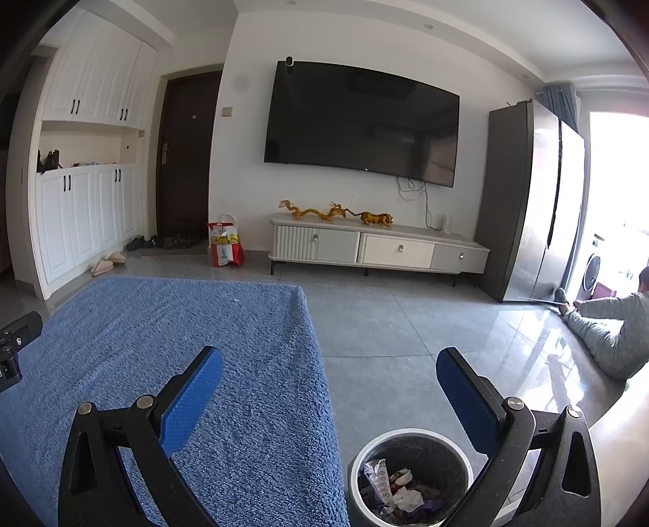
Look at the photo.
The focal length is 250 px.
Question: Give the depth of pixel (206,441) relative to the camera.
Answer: 7.7 in

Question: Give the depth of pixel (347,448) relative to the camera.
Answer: 24.7 in

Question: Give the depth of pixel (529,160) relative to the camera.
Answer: 51.1 in

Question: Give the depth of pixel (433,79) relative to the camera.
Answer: 61.0 in

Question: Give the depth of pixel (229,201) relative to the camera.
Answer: 73.7 in

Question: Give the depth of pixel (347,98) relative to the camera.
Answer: 61.8 in

